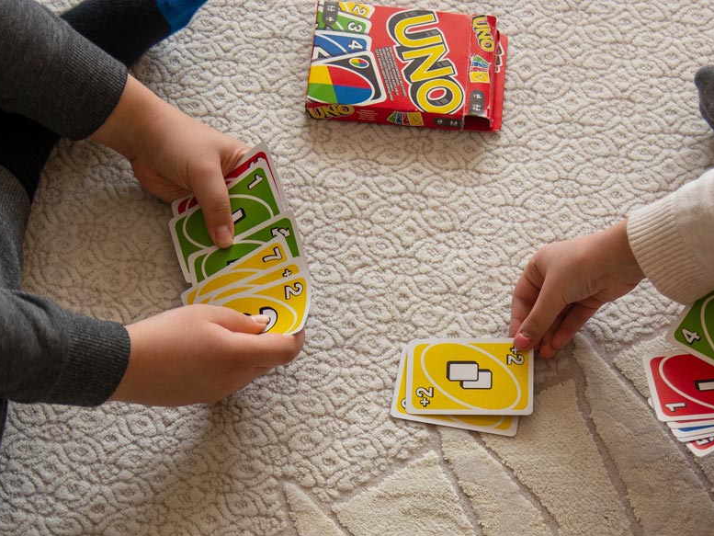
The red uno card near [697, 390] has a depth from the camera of 83.5 cm.
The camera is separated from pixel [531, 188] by 93.9 cm.
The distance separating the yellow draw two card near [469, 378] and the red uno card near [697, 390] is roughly 15.4 cm.
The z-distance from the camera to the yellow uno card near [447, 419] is 87.3 cm.
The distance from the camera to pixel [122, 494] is 85.2 cm.
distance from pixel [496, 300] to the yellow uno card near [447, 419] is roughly 9.6 cm
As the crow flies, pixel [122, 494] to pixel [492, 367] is 26.4 cm.
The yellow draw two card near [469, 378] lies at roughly 87.7 cm from the camera.
